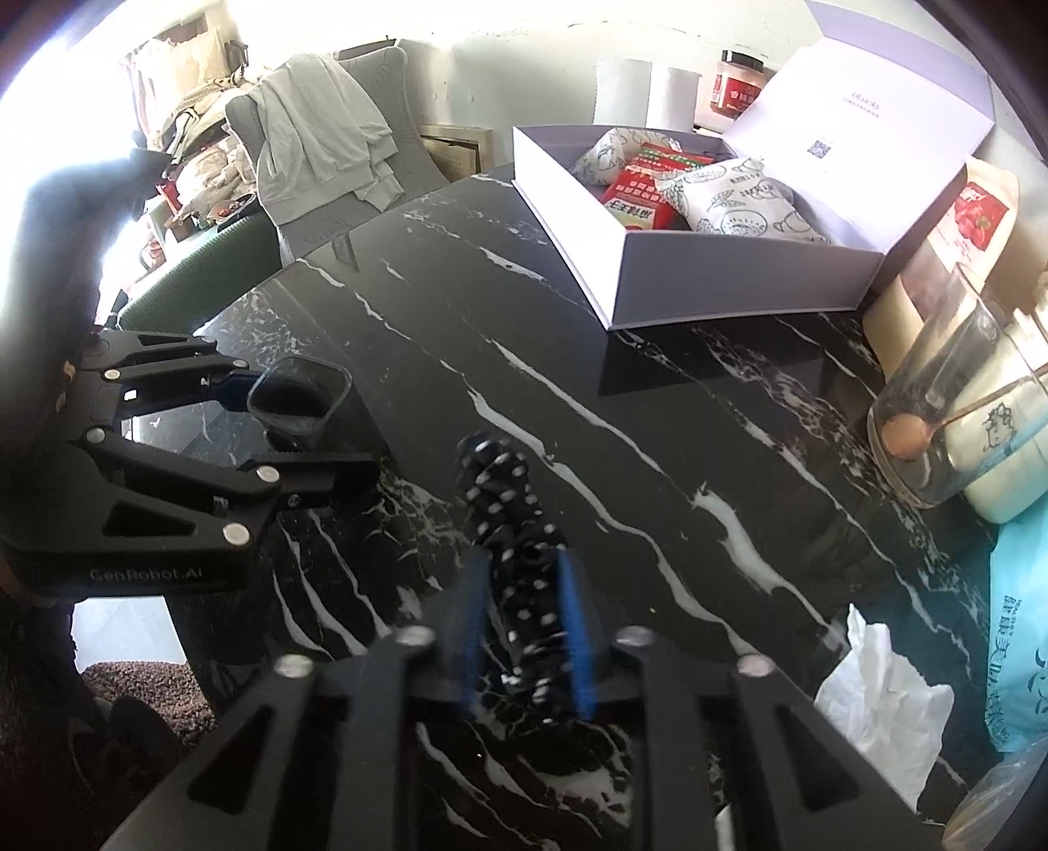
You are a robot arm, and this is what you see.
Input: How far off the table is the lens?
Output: roughly 0.143 m
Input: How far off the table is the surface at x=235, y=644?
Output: roughly 0.000 m
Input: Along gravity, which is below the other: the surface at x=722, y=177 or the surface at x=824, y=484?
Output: the surface at x=824, y=484
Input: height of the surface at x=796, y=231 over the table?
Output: roughly 0.063 m
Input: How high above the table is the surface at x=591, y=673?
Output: roughly 0.062 m
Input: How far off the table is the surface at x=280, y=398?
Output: roughly 0.030 m
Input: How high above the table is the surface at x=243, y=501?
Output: roughly 0.056 m
